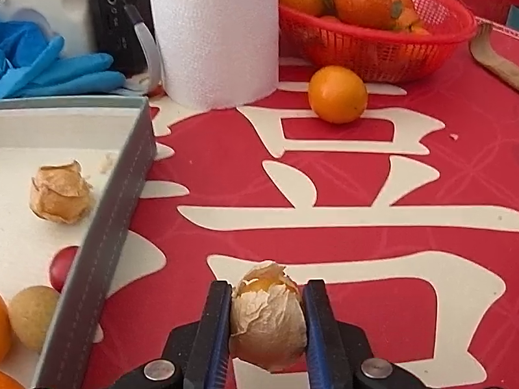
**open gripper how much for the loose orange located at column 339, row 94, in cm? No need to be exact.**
4

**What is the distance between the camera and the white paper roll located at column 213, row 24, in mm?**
209

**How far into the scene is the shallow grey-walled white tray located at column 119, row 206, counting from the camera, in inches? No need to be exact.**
7

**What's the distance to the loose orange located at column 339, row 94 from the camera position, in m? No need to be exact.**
0.22

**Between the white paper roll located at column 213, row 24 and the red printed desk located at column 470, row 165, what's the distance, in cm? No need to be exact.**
17

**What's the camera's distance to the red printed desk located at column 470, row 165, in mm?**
215

